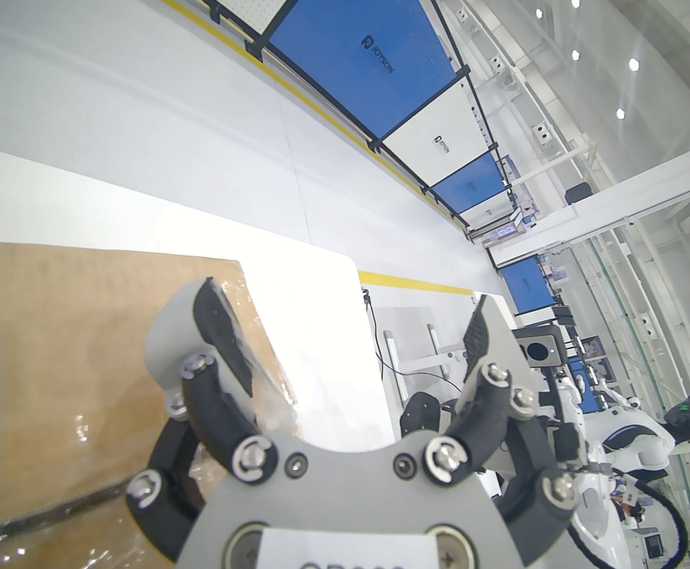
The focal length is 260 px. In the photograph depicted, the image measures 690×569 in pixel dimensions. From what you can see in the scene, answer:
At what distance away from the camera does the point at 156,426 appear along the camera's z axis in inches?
4.88

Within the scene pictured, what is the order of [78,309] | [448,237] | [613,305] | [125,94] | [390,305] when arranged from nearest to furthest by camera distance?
[78,309] < [125,94] < [390,305] < [448,237] < [613,305]

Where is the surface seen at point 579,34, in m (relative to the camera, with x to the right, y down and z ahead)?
(4.114, -4.532, 3.982)

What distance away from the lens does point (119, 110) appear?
90.0cm

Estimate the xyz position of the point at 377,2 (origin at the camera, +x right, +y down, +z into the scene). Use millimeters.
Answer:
(170, -1892, 1595)

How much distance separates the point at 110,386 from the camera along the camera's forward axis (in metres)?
0.116

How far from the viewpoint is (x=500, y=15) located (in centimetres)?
460.4

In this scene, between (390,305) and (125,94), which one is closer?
(125,94)

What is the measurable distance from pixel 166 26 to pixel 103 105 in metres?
0.748

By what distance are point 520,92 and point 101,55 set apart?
21.069 feet

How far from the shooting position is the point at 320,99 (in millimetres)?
2224

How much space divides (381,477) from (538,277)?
20.515ft

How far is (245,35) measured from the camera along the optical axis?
5.364 ft

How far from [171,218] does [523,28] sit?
7.626 metres

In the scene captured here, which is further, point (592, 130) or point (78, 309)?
point (592, 130)

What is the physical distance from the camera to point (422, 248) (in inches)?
116.97

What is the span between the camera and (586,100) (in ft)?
14.980

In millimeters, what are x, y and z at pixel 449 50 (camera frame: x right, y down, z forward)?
(861, -2056, 2134)

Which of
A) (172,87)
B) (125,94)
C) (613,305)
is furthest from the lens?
(613,305)

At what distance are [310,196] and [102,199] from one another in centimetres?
149.4

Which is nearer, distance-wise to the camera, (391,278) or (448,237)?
(391,278)

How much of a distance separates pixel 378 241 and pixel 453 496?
7.292 ft

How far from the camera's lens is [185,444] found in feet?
0.251
